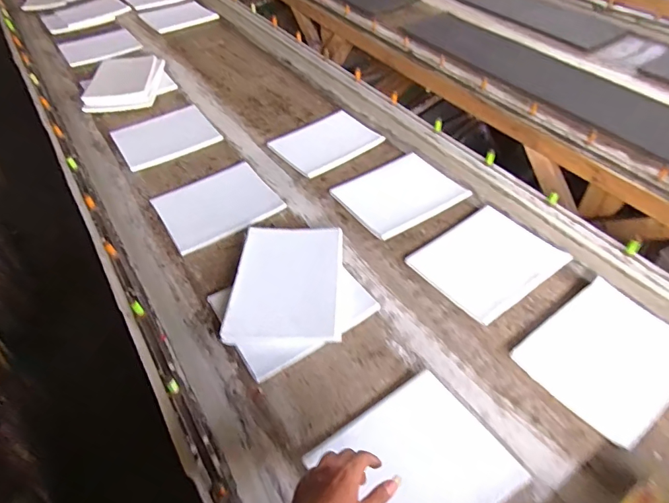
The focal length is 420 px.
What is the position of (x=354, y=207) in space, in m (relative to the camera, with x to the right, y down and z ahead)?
(0.049, -0.107, 1.021)

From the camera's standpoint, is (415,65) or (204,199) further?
(415,65)

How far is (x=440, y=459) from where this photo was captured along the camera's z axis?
24.67 inches

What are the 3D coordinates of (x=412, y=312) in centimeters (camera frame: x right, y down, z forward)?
(15.3, 12.1, 83.1)

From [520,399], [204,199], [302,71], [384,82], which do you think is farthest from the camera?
[384,82]

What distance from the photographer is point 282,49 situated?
1.583m

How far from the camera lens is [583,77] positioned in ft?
5.073

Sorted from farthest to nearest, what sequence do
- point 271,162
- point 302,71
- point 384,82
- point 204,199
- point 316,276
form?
point 384,82 → point 302,71 → point 271,162 → point 204,199 → point 316,276

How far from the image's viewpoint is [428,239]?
949mm

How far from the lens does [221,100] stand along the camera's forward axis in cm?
135.1

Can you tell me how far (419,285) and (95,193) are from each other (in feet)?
2.654

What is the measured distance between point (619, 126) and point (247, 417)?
160.0 cm

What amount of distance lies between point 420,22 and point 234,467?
181.2cm

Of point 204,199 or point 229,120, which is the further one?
point 229,120

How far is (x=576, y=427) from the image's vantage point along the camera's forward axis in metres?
0.674

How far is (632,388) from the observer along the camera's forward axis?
0.704 m

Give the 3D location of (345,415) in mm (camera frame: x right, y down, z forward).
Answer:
(19, 273, 704)

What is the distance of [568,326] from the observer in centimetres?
77.9

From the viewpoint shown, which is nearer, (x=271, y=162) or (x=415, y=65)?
(x=271, y=162)

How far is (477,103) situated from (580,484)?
122.1 centimetres

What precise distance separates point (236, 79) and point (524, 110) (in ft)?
3.111

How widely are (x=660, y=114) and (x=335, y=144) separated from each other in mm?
1143

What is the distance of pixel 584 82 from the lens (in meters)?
1.548
